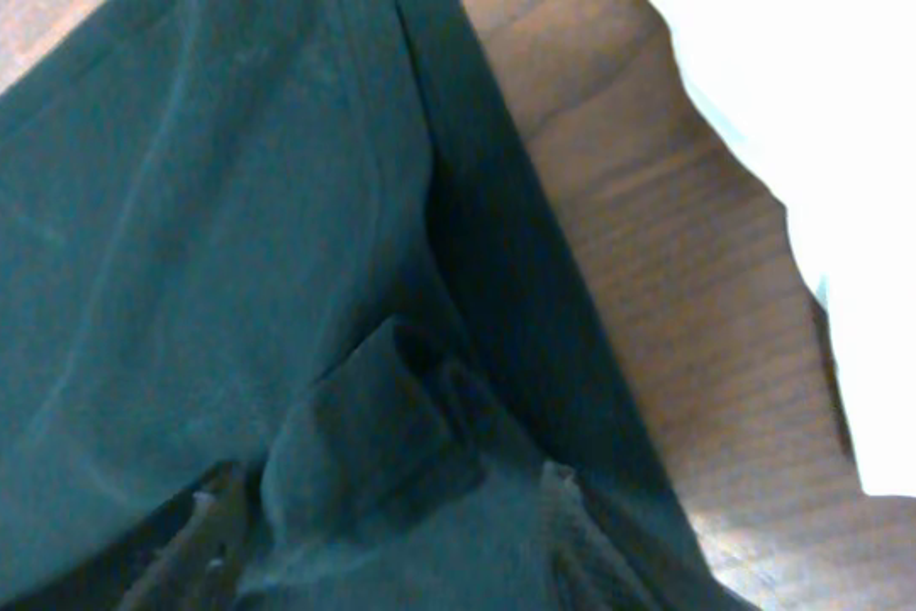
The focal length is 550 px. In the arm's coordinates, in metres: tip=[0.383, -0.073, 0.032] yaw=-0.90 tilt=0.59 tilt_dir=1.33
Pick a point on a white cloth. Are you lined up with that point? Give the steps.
White cloth: pixel (803, 153)
Spot straight below the gripper: (445, 460)
Offset right in the picture ≈ 0.068 m
Offset up in the picture ≈ 0.061 m
Picture right, in the arm's axes = (cos(yaw), sin(yaw)) = (cos(-0.90), sin(-0.90)) = (0.622, -0.783)
Picture up, in the arm's axes = (-sin(yaw), cos(yaw)) = (0.783, 0.622)
Move = offset right × picture right + offset up × picture up = 0.068 × (0.622, -0.783) + 0.061 × (0.783, 0.622) = (0.090, -0.015) m
Goal = tip + move = (0.383, -0.073) + (0.090, -0.015) = (0.473, -0.088) m
Distance to move = √(0.090² + (-0.015)²) = 0.091 m
Lined up (within 0.02 m)? 0.091 ≥ 0.02, so no
